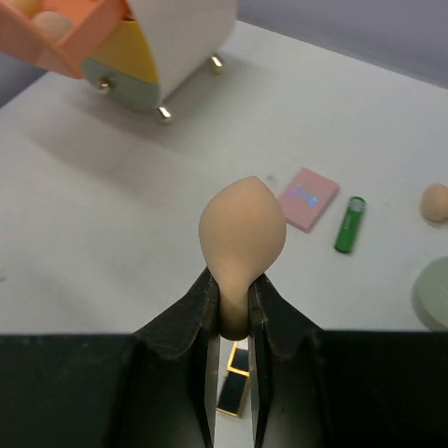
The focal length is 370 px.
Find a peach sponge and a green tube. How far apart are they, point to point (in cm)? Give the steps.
Peach sponge: pixel (241, 233), depth ≈ 12.0 cm
Green tube: pixel (348, 226), depth ≈ 40.2 cm
Difference in the image plane ≈ 12.3 cm
Depth difference = 40.2 − 12.0 = 28.2 cm
Total distance = √(difference in the image plane² + depth difference²) = √(12.3² + 28.2²) = 30.8 cm
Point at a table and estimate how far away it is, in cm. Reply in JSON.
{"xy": [78, 215], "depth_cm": 48.0}
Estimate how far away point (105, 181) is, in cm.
50.3
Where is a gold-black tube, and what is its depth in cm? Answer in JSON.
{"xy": [234, 378], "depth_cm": 33.4}
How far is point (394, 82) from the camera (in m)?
0.522
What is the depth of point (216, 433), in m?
0.331
